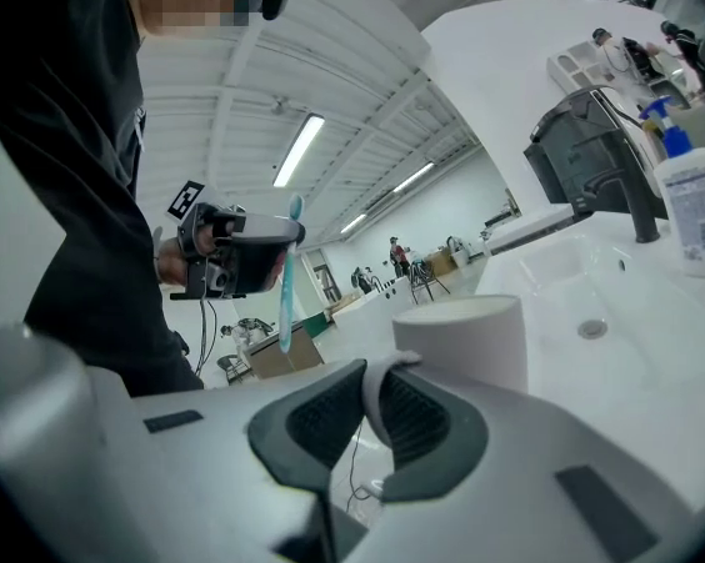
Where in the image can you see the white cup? 468,335
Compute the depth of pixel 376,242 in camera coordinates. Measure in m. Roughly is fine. ~5.1 meters
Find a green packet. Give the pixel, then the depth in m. No green packet in view
